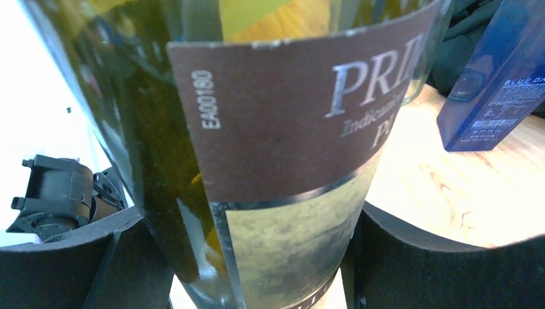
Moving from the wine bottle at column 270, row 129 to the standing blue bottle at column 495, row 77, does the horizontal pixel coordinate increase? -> Yes.
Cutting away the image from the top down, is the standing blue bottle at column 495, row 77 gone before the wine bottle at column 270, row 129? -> Yes.
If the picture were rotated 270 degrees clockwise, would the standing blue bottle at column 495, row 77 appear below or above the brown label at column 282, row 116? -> Above.
